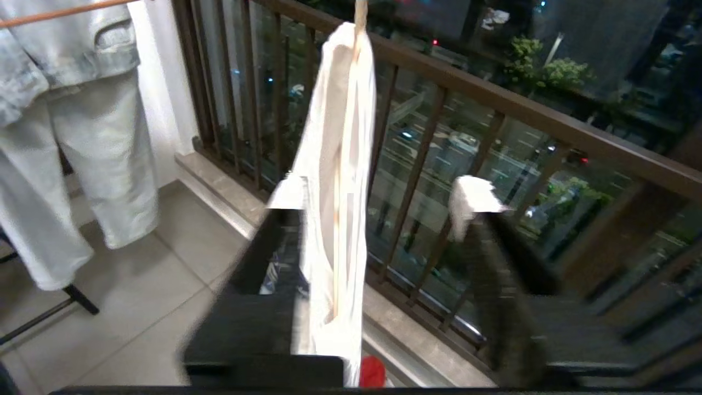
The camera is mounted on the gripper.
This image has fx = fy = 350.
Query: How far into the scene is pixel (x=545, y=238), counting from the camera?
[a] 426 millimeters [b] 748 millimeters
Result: b
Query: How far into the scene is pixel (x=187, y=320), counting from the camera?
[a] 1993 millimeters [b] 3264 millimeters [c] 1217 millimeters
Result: c
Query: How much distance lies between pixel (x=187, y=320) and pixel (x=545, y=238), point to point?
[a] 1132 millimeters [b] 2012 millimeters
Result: a
